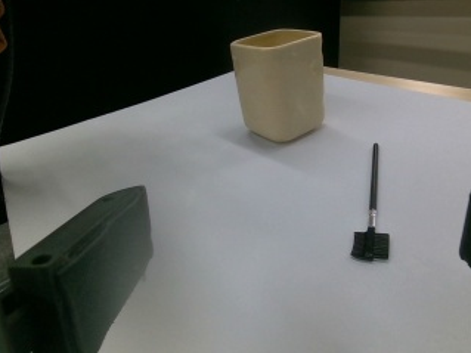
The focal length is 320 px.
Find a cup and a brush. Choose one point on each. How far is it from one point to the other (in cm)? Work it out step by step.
Cup: at (276, 55), depth ~ 31.6 cm
Brush: at (371, 247), depth ~ 22.4 cm
Difference in the image plane ~ 18.1 cm
Depth difference = 31.6 - 22.4 = 9.2 cm
Straight-line distance = sqrt(difference in the image plane**2 + depth difference**2) = sqrt(18.1**2 + 9.2**2) = 20.3 cm
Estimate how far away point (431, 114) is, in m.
0.391
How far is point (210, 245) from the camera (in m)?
0.250
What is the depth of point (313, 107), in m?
0.372
